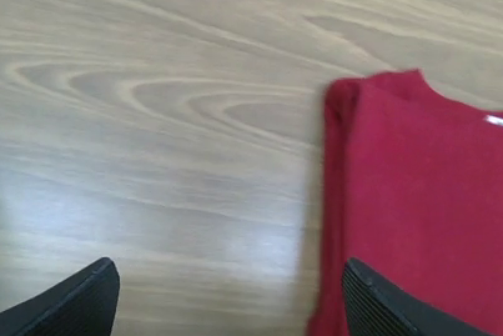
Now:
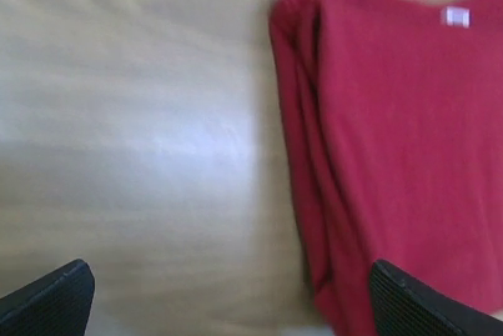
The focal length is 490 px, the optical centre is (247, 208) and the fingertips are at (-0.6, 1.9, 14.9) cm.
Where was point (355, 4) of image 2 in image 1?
[396, 93]
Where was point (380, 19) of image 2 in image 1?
[416, 107]
